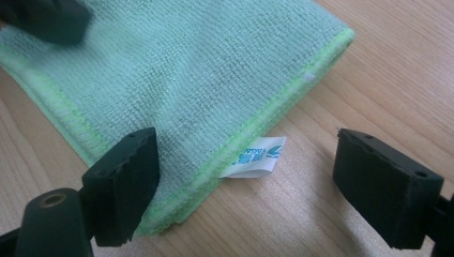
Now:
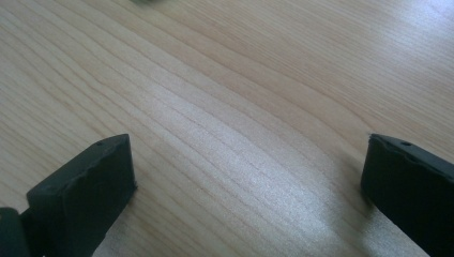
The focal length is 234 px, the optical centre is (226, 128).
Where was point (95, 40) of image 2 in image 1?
[298, 127]
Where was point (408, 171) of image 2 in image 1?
on the gripper
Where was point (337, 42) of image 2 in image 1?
out of view
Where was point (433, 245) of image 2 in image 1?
on the gripper
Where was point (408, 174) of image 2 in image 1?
on the gripper
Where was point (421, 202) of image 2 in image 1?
on the gripper
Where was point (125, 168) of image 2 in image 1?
on the gripper
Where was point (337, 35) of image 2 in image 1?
out of view
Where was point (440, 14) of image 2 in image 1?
out of view
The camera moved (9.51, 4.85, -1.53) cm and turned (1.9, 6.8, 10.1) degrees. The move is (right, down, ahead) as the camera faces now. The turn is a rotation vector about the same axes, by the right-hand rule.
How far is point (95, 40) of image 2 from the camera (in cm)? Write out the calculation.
Match in image 1: (298, 127)
Lens distortion: small
Without the rotation = (298, 127) rotated by (-1.9, -6.8, -10.1) degrees = (268, 125)
Shift in x = 268 − 95 = 173 px
Pixels from centre = 268 − 226 = 42 px
Depth = (focal length × move right − pixels from centre × move ahead) ÷ shift = (234 × 9.51 − 42 × (-1.53)) ÷ 173 = (2225.34 − (-64.26)) ÷ 173 = 2289.6 ÷ 173 = 13.2 cm
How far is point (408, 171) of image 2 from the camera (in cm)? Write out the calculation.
Match in image 1: it moves with the camera, so can't triangulate
Depth by eye ≈ 6.5 cm
